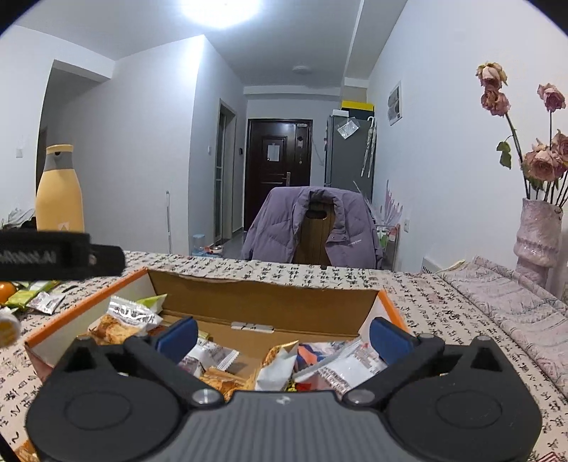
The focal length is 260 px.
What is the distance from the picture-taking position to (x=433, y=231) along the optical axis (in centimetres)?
130.9

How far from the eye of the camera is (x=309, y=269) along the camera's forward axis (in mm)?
615

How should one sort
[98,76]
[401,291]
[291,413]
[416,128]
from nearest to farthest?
[291,413]
[401,291]
[416,128]
[98,76]

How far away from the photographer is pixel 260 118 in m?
4.285

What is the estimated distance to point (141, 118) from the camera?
93.88 inches

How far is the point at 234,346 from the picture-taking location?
1.007 ft

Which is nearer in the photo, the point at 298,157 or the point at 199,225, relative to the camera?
the point at 199,225

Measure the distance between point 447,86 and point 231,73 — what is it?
11.149ft

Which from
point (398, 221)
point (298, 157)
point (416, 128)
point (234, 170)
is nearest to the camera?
point (416, 128)

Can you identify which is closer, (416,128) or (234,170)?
(416,128)

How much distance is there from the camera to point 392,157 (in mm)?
2114

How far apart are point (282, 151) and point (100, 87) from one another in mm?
3231

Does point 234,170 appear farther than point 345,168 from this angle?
Yes

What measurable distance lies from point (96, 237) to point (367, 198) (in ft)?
11.183

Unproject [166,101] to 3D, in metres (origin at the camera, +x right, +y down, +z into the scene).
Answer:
(-1.305, -1.705, 2.333)

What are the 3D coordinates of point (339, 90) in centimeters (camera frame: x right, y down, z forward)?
(92.8, -280.7, 377.1)

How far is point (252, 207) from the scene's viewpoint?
4724 millimetres

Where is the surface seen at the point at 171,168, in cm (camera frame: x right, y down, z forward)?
(-120.5, -93.8, 253.3)

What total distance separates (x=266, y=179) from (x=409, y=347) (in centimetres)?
473.8

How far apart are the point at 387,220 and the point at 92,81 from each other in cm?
407.3

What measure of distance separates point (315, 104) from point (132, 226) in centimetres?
359.2

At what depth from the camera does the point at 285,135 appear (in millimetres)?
4368

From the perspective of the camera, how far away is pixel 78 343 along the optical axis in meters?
0.068
